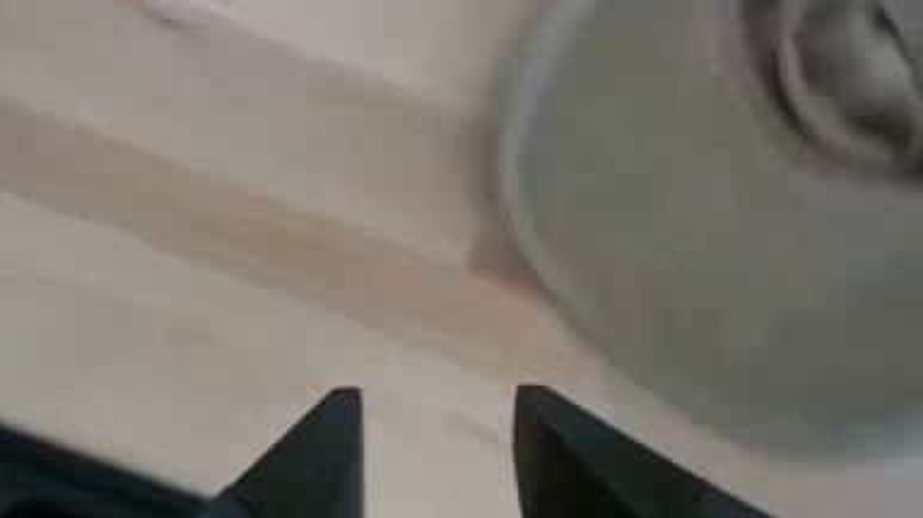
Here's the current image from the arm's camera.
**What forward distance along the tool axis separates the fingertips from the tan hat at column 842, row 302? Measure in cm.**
12.9 cm forward.

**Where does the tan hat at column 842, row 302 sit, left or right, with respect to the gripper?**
Hmm, right.

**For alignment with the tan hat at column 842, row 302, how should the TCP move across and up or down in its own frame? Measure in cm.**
Move the gripper 13.1 cm right and 2.9 cm down.

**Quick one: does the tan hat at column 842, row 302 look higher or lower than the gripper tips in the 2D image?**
The tan hat at column 842, row 302 is higher in the 2D image.

